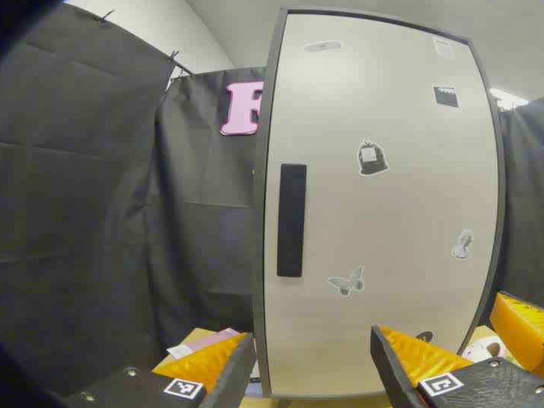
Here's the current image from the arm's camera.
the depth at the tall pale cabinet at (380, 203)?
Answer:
0.287 meters
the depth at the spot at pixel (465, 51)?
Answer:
0.262 meters
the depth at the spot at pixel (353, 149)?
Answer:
0.292 meters
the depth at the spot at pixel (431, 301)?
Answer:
0.275 meters
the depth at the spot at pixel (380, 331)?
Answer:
0.121 meters
